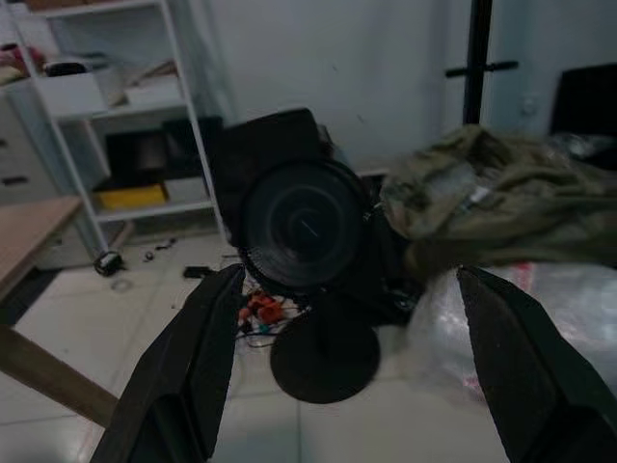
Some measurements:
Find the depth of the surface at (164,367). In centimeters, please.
7.3
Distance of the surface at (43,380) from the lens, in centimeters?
54.7
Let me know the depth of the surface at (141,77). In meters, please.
1.442
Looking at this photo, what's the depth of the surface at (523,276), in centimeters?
88.2
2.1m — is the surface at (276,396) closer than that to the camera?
Yes
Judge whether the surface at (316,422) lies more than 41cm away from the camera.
Yes
